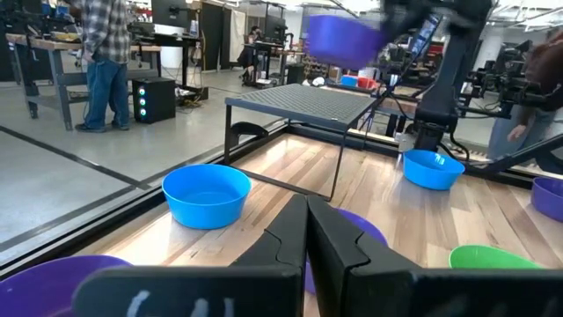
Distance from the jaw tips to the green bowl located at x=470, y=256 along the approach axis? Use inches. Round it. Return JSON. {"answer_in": 7}
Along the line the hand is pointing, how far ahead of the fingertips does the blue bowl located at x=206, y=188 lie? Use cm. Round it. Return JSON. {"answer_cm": 29}
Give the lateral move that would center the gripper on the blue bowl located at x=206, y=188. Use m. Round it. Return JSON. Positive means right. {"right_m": -0.13}
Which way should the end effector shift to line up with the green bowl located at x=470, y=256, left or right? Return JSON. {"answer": "right"}
